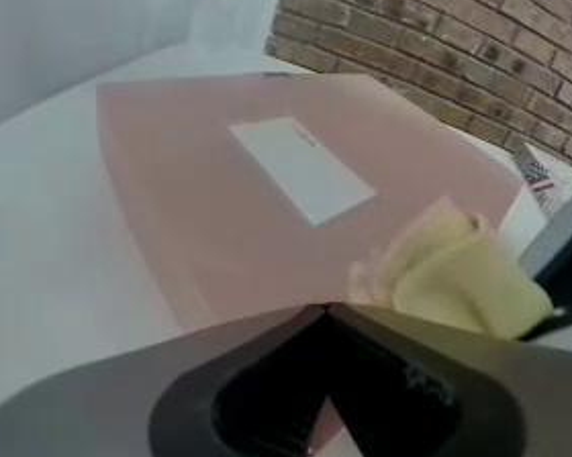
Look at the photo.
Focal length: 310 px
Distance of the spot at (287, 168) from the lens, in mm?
approx. 175 mm
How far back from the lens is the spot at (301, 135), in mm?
approx. 197 mm
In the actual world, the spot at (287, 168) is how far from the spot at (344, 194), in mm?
approx. 37 mm
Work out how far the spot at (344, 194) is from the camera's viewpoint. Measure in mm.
approx. 165 mm
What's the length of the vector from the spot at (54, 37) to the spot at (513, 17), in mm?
approx. 845 mm
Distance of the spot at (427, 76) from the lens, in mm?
approx. 608 mm
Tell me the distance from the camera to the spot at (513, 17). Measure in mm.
approx. 464 mm
